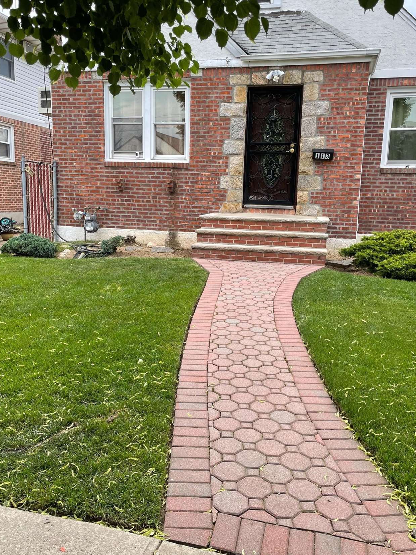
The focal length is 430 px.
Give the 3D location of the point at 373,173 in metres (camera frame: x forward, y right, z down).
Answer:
(8.65, 3.40, -2.14)

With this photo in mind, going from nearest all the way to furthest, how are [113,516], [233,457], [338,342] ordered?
[113,516]
[233,457]
[338,342]

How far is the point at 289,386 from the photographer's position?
324 centimetres

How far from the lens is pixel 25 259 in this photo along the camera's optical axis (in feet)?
24.7

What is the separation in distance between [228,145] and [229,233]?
1.99 m

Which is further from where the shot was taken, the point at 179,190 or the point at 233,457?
the point at 179,190

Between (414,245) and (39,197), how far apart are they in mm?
7662

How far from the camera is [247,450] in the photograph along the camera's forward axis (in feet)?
8.11

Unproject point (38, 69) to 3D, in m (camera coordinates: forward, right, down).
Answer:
(15.76, -6.35, -7.77)

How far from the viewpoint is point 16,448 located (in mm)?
2434

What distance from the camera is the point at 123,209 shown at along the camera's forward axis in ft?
30.1

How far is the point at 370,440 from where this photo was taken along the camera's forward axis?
2.52 metres

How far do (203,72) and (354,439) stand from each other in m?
7.73

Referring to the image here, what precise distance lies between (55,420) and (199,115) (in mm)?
7175

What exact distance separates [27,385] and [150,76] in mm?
2320

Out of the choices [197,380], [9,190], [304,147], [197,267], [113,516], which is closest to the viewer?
[113,516]

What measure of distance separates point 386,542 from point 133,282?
14.6ft

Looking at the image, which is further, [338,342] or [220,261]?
[220,261]

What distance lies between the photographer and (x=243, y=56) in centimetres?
798

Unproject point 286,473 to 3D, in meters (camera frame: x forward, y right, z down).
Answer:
(2.29, 0.42, 1.04)

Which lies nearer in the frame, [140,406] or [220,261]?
[140,406]

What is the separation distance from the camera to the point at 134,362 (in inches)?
136

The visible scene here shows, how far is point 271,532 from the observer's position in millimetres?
1925
